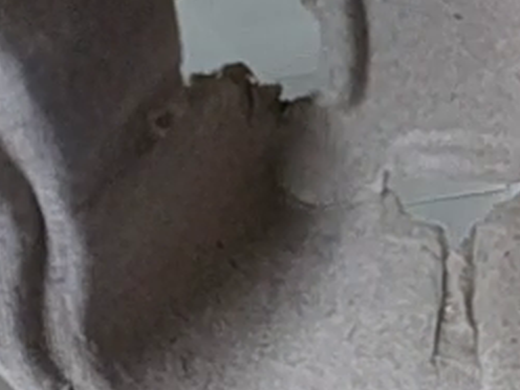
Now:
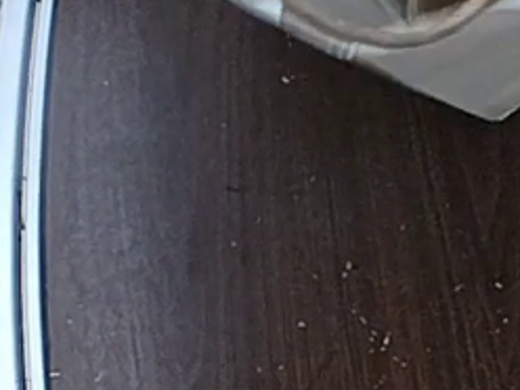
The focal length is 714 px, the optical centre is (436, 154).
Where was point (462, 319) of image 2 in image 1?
out of view
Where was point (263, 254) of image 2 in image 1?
hidden
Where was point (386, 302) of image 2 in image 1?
out of view
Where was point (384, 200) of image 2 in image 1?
hidden
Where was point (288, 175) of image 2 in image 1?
hidden
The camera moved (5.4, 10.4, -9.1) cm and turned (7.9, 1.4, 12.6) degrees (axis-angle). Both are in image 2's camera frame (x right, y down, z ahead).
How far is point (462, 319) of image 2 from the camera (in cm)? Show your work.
Same point in image 1: out of view, so can't triangulate
Estimated depth ~ 41.6 cm
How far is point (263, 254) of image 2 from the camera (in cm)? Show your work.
Same point in image 1: hidden, so can't triangulate
Estimated depth ~ 40.5 cm
